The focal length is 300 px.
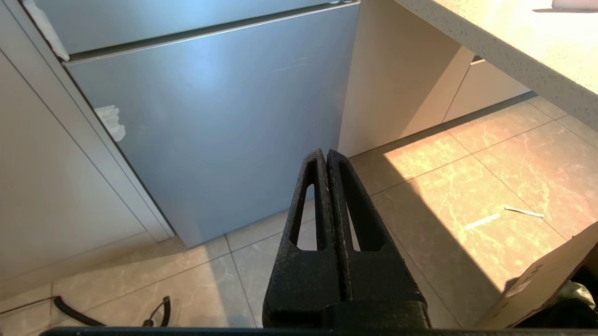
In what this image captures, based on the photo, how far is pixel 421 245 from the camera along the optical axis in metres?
1.177

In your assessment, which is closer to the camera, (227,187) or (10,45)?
(10,45)

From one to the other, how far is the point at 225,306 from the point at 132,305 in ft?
1.065

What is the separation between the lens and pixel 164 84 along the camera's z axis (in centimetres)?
63.2

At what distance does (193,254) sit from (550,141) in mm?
1784

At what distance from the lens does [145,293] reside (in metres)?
1.055

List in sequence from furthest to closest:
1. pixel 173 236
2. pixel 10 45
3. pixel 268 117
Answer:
1. pixel 173 236
2. pixel 268 117
3. pixel 10 45

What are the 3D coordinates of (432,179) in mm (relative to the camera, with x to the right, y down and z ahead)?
(599, 51, 1362)

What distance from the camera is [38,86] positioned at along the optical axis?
607mm

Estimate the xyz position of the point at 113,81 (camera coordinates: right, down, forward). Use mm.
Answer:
(-368, -171, 583)

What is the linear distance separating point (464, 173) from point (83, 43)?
145.1 centimetres

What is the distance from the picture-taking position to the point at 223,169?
0.896m

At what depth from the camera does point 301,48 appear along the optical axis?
0.714 m

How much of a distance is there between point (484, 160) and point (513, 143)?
220 millimetres

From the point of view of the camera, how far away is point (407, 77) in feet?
3.576

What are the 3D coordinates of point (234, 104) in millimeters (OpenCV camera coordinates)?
(-165, -159, 746)

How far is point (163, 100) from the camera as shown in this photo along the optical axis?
65.6 centimetres

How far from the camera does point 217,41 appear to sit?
0.616 meters

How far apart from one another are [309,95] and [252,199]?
0.445m

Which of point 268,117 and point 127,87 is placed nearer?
point 127,87

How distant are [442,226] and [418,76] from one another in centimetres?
61.0

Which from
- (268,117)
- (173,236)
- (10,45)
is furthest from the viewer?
(173,236)

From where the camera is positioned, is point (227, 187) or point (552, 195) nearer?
point (227, 187)
